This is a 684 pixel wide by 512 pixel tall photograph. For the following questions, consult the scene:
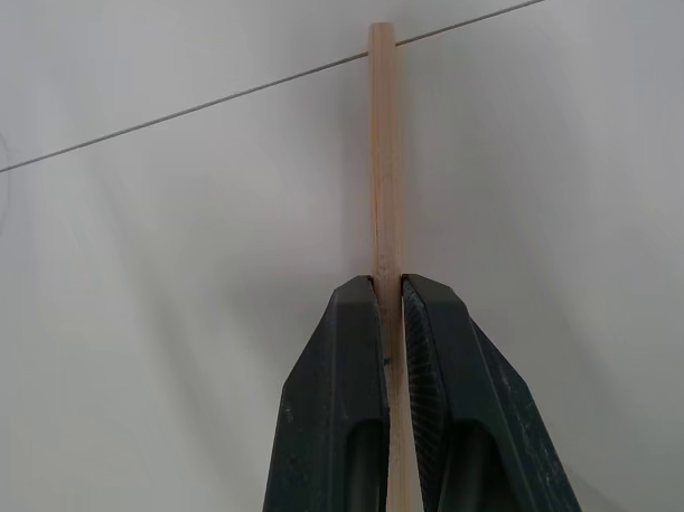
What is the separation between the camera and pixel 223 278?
0.372ft

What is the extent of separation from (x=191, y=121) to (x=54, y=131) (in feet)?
0.147

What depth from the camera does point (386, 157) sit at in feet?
0.352

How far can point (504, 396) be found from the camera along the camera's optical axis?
0.206ft

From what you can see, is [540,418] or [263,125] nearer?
[540,418]

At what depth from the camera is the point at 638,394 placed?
95 millimetres

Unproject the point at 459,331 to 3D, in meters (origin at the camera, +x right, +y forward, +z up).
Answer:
(0.019, 0.071, -0.012)

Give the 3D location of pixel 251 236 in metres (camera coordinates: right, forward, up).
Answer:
(-0.023, 0.113, 0.005)

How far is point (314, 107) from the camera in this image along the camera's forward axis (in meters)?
0.115

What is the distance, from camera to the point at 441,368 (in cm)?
6.5

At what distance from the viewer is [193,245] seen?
4.59 inches

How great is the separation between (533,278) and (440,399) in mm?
52

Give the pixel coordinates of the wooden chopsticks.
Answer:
(382, 178)

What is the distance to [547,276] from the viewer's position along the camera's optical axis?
0.332ft

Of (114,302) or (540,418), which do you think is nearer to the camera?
(540,418)

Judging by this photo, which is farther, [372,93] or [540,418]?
[372,93]

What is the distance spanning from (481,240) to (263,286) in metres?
0.053

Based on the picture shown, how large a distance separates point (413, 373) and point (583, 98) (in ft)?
0.266
